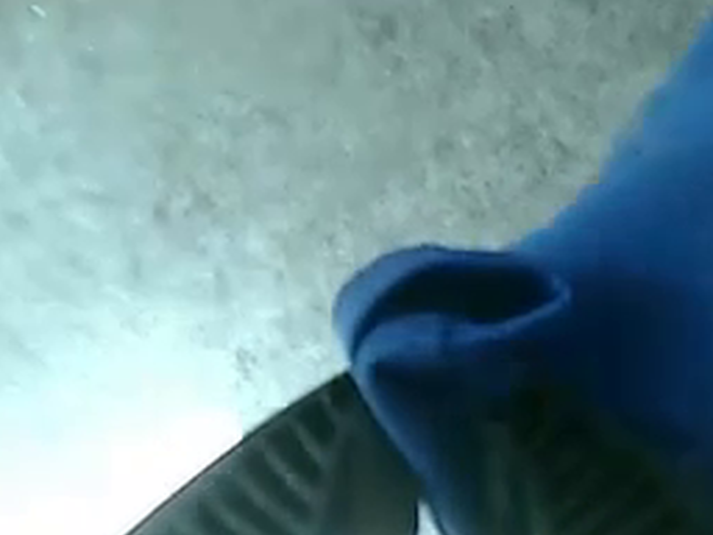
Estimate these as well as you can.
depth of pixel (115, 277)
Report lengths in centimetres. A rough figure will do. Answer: about 41 cm
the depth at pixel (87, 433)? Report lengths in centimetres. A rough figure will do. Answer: about 42 cm
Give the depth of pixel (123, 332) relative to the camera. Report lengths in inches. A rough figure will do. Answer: about 16 in
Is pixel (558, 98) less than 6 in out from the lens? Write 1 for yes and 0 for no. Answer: 0
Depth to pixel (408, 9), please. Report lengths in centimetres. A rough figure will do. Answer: about 35 cm
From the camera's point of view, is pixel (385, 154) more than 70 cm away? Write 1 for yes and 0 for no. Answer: 0
